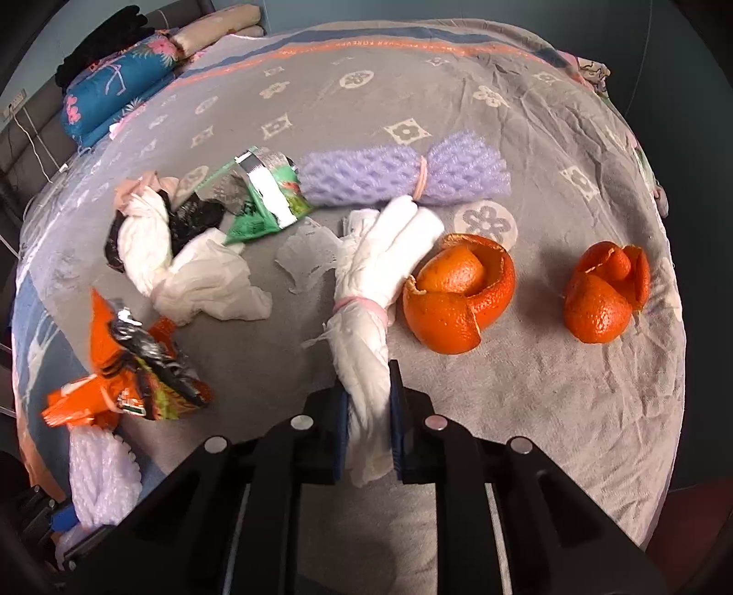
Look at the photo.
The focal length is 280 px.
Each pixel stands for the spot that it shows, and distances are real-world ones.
Q: Distance between the point at (379, 122) and the point at (302, 332) please
A: The real-world distance between the point at (379, 122) and the point at (302, 332) is approximately 0.207 m.
Q: Distance between the bedspread at (527, 398) and the point at (454, 347) please
Not visible? Then just say "null".
A: Taking depth into account, the bedspread at (527, 398) and the point at (454, 347) are 0.048 m apart.
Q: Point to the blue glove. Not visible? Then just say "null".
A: null
Q: So how far away from us is the point at (223, 257) in this picture?
A: The distance from the camera to the point at (223, 257) comes out to 0.153 m.
